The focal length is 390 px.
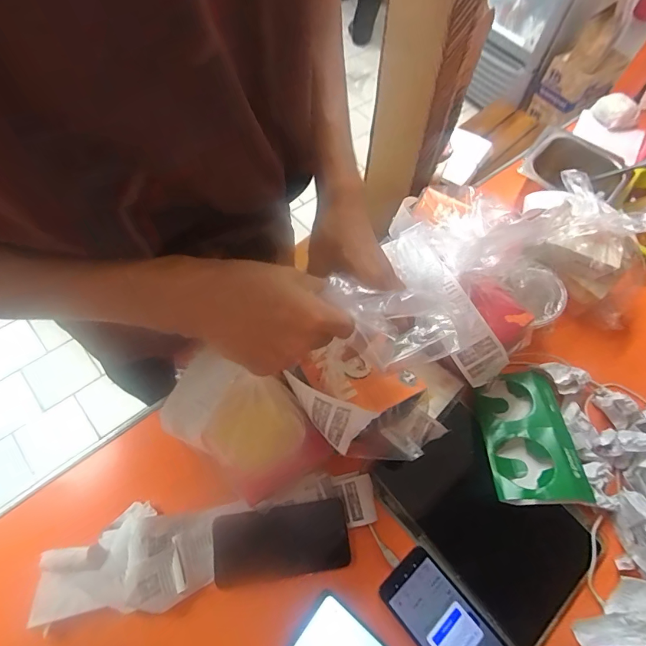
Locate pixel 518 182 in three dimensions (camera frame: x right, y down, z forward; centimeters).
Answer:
(37.6, -27.0, 75.0)

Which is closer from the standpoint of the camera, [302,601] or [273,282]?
[273,282]

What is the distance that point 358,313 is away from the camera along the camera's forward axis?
1.028 feet

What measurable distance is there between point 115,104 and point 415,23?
525mm

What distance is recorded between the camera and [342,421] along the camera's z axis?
0.364 m

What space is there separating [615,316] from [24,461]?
4.980 ft

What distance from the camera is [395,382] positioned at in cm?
40.2

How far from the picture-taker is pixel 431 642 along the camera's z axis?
0.428 m

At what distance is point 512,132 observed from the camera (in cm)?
149.2

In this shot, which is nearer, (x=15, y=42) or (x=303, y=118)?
(x=15, y=42)

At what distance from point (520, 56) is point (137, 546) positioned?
2274mm

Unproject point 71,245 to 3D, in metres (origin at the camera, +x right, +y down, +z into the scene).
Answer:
(-0.167, -0.051, 0.260)

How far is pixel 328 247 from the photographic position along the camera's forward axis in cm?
35.7

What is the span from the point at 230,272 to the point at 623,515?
1.812ft

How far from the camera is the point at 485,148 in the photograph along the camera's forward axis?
4.081 feet

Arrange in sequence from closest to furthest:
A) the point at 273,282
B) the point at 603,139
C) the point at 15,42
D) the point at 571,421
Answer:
the point at 15,42 < the point at 273,282 < the point at 571,421 < the point at 603,139

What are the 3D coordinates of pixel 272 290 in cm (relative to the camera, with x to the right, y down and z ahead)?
(-3.6, -2.3, 27.8)

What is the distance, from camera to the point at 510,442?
0.524 metres

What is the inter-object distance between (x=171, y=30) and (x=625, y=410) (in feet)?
2.178

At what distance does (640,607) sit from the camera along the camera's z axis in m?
0.430

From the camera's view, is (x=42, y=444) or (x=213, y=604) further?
(x=42, y=444)

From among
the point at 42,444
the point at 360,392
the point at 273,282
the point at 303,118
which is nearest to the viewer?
the point at 273,282

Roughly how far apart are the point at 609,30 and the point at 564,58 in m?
0.162
